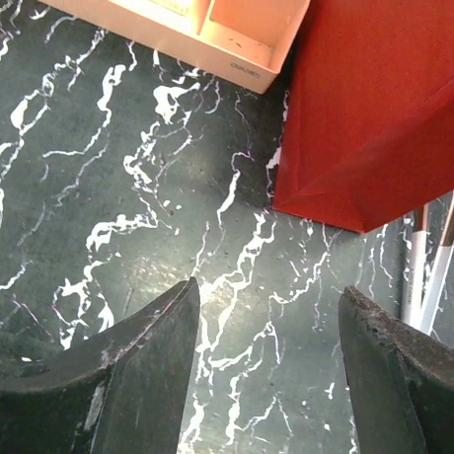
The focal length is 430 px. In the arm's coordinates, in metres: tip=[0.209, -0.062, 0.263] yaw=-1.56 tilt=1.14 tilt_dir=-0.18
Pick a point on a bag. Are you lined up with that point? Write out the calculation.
Bag: pixel (429, 96)
Spot straight below the gripper: (166, 322)
Offset right in the picture ≈ 0.111 m
Offset up in the picture ≈ 0.121 m
Picture right, in the arm's axes = (cos(yaw), sin(yaw)) = (cos(-1.56), sin(-1.56)) = (0.011, -1.000)
Picture up, in the arm's axes = (-sin(yaw), cos(yaw)) = (1.000, 0.011)
Move = offset right × picture right + offset up × picture up = 0.111 × (0.011, -1.000) + 0.121 × (1.000, 0.011) = (0.122, -0.110) m
Target = tip + move = (0.209, -0.062) + (0.122, -0.110) = (0.331, -0.172) m
Length of the move = √(0.122² + (-0.110)²) = 0.164 m
Lined up (within 0.02 m)? 0.164 ≥ 0.02, so no
